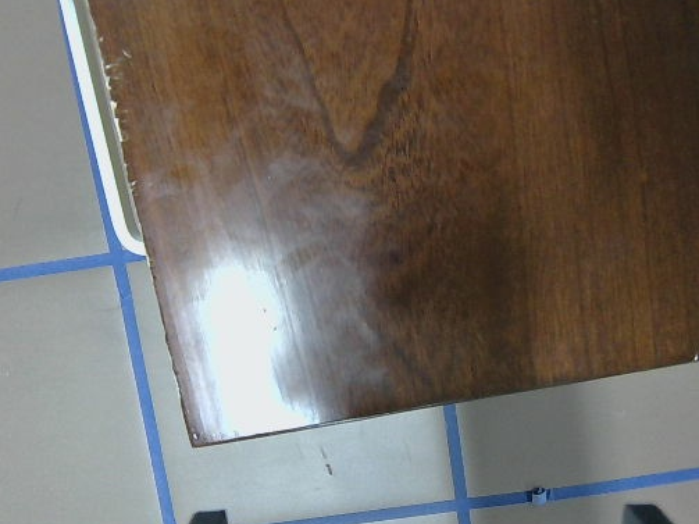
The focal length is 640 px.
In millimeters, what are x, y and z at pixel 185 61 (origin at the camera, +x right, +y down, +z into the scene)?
(-68, -83, 276)

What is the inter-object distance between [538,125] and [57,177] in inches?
14.94

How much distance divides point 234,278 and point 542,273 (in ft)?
0.439

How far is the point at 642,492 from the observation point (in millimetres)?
497

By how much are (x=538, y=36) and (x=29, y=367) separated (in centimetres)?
45.0

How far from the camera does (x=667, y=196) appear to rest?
271 mm

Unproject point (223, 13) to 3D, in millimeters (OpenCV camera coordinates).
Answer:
(-52, -103, 273)

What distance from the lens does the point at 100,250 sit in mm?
504

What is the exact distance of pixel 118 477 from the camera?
52.0 cm

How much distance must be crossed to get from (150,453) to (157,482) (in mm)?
25

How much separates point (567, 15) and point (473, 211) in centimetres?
8.8

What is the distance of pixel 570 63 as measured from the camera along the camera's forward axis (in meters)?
0.268

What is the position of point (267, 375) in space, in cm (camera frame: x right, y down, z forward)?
(-3.6, 5.1, 28.6)

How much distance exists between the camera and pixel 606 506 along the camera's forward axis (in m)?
0.499

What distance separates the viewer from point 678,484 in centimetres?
49.6

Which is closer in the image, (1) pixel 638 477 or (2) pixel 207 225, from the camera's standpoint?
(2) pixel 207 225

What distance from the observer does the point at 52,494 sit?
0.525m

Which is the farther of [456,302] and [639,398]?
[639,398]

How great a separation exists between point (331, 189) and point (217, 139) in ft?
0.173

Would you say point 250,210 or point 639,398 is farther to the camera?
point 639,398

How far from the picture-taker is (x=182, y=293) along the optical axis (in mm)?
285
